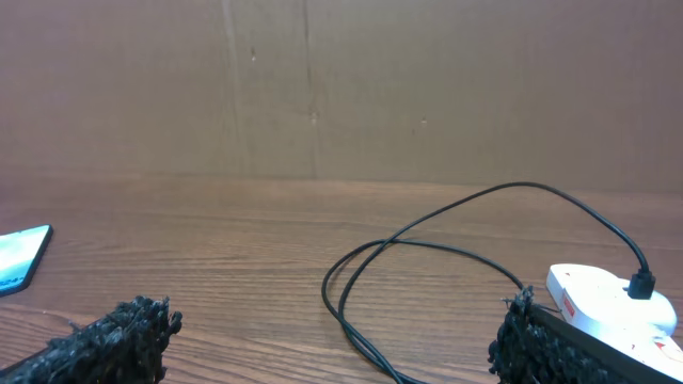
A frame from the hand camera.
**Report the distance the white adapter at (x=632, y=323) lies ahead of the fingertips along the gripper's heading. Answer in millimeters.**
Estimated 119 mm.

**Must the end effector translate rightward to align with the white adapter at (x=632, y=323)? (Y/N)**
Y.

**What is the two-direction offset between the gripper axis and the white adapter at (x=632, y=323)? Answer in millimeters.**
Move the gripper 215 mm right and 123 mm down.

